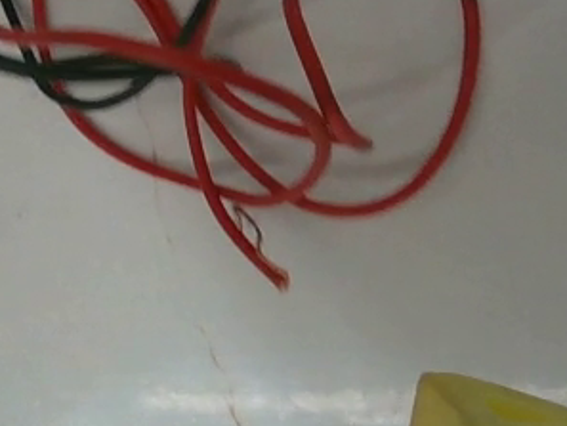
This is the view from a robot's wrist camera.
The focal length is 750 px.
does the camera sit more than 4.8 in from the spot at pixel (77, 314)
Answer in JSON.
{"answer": true}
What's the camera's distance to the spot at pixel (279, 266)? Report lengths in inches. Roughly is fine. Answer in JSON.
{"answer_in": 8}
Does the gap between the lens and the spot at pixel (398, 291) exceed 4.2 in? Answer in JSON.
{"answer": true}
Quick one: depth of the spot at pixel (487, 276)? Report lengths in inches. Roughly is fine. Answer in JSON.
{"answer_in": 7}
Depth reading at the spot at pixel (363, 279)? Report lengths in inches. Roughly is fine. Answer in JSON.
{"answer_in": 7}
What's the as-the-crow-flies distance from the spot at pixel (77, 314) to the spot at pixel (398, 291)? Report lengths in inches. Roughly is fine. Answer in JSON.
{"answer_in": 4}
